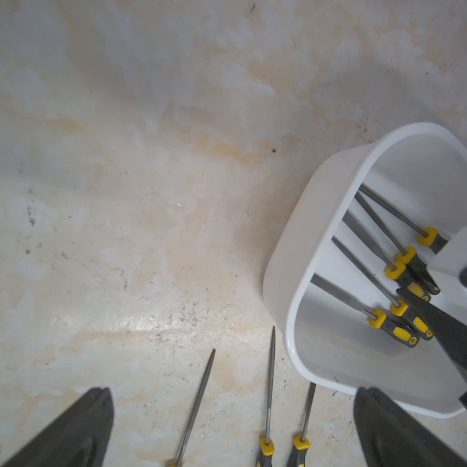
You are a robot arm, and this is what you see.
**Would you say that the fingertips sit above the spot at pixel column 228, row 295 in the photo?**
No.

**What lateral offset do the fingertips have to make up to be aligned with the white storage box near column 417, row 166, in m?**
Right by 0.139 meters.

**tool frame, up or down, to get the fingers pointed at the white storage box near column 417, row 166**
Up.

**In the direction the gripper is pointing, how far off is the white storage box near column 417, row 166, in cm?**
Roughly 12.9 centimeters.

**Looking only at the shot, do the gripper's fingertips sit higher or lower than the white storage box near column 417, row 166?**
Lower.

